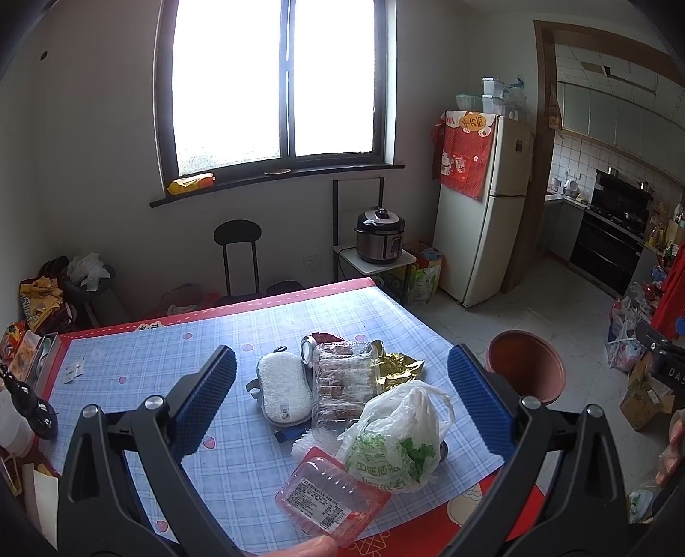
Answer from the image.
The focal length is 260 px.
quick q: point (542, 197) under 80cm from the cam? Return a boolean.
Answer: false
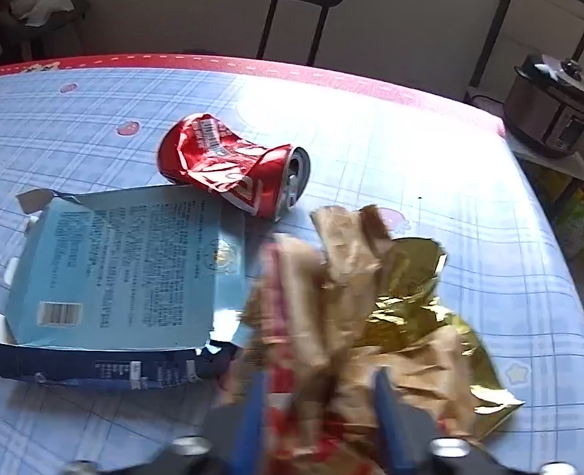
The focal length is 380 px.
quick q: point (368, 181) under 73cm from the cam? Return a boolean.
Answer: true
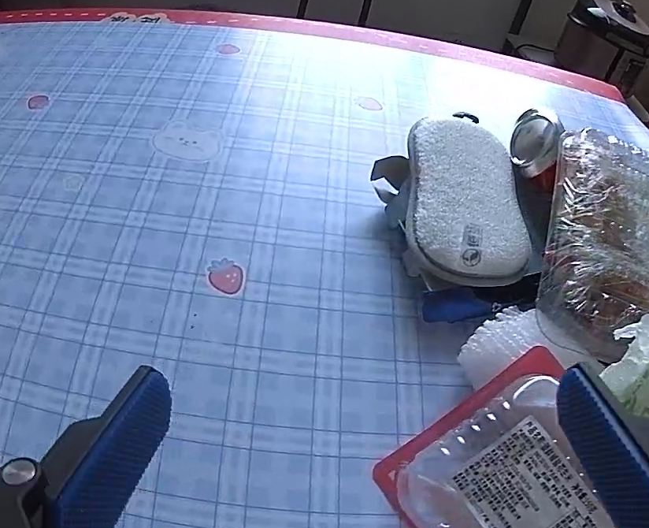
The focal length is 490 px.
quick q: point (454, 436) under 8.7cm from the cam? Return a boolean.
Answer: false
